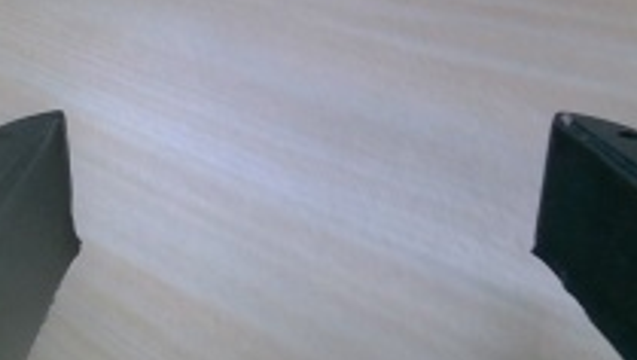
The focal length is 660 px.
depth from camera for point [595, 306]
=> 0.095 meters
Depth to point [239, 65], please.
=> 0.185 meters
From the camera, how far is point [406, 221]?
=> 0.163 meters
